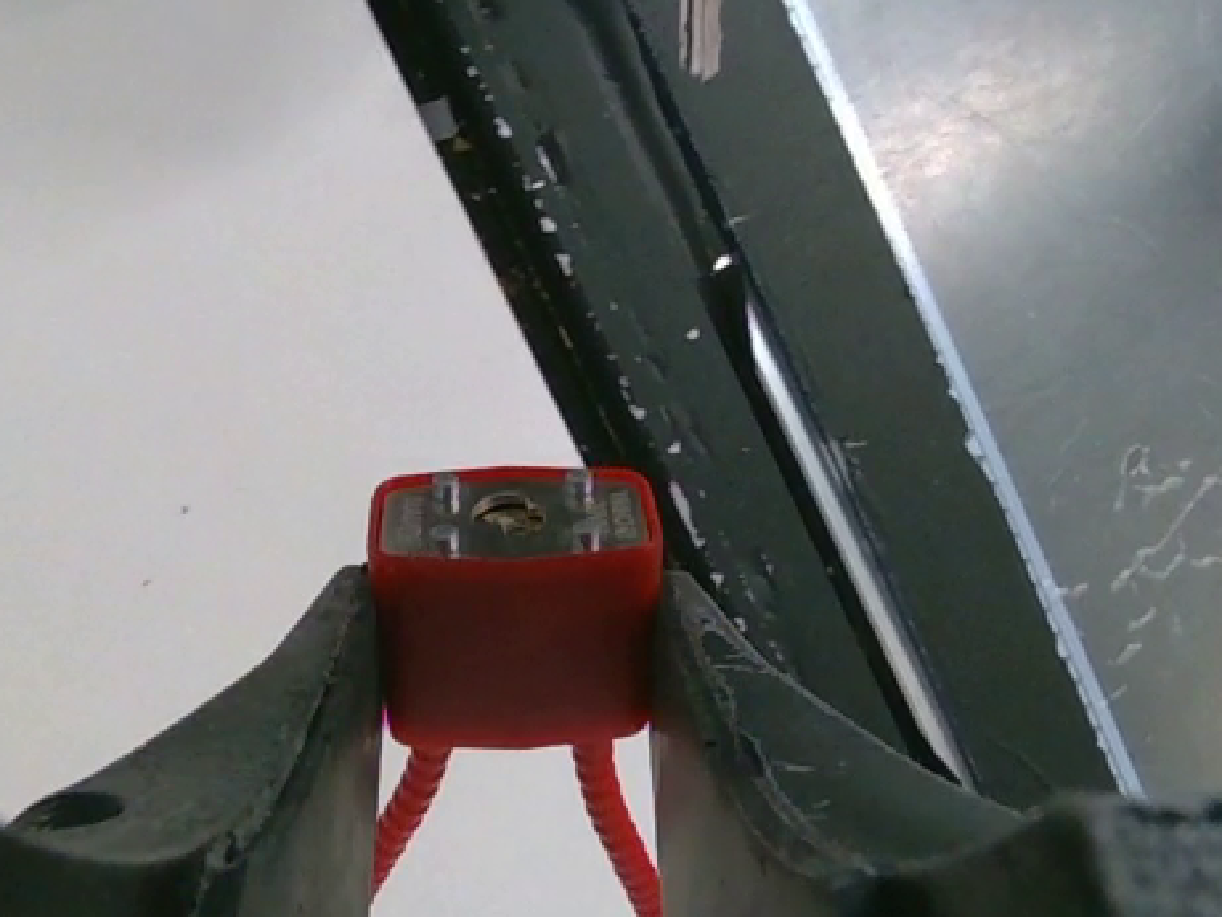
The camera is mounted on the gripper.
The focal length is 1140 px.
A grasp on the small red lock requires a jaw opening of about 3.1 centimetres.
